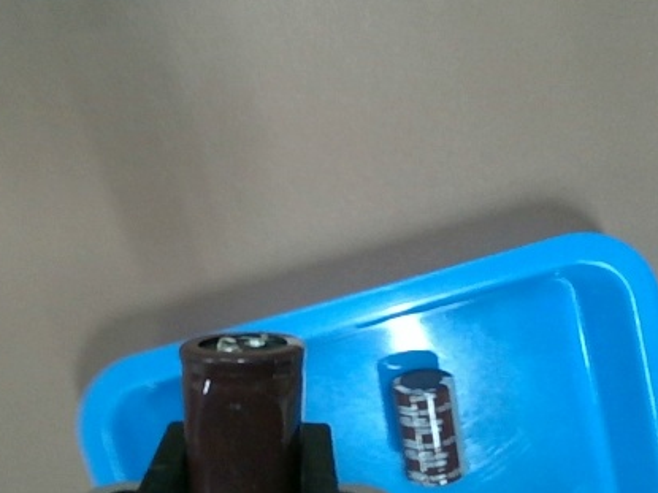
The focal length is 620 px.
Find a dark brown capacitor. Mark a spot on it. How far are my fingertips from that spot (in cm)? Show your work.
Where the fingertips would meet: pixel (247, 481), depth: about 16.4 cm
Dark brown capacitor: pixel (240, 378), depth: about 13.4 cm
Ahead = object depth - fingertip depth = 13.4 - 16.4 = -3.0 cm
Right of the fingertips: about 0.0 cm
Down from the fingertips: about -3.4 cm
Distance = sqrt(ahead^2 + right^2 + down^2) = sqrt((-3.0)^2 + 0.0^2 + (-3.4)^2) = 4.5 cm
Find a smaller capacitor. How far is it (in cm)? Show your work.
Location: (424, 392)
Edge pixels: (419, 369), (438, 483)
Size in the image = sqrt((438 - 419)^2 + (483 - 369)^2) = 116 px
Physical size: about 5.1 cm
Distance = focal length * physical size / size in the image = 620 * 5.1 / 116 = 27.3 cm
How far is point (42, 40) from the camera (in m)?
0.271
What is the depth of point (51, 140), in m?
0.278
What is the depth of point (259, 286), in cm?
29.1
